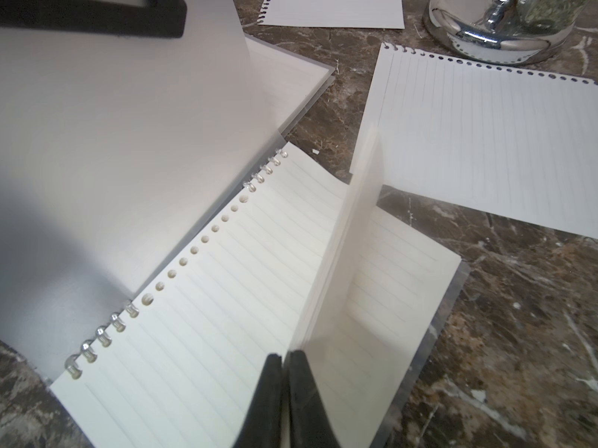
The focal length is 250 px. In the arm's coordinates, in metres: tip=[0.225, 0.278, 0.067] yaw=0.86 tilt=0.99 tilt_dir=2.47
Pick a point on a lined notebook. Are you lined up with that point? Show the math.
Lined notebook: pixel (524, 145)
Going straight down, the gripper lands at: (292, 369)
Gap right in the picture: about 0.195 m
Gap up in the picture: about 0.153 m
Picture right, in the arm's axes = (cos(yaw), sin(yaw)) = (cos(0.86), sin(0.86)) = (0.652, 0.758)
Picture up, in the arm's axes = (-sin(yaw), cos(yaw)) = (-0.758, 0.652)
Move = gap right * picture right + gap up * picture up = 0.195 * (0.652, 0.758) + 0.153 * (-0.758, 0.652) = (0.011, 0.248) m
Target = tip + move = (0.225, 0.278) + (0.011, 0.248) = (0.236, 0.526) m
Distance to move = sqrt(0.011^2 + 0.248^2) = 0.248 m
Lined up (within 0.02 m)? 0.248 >= 0.02, so no
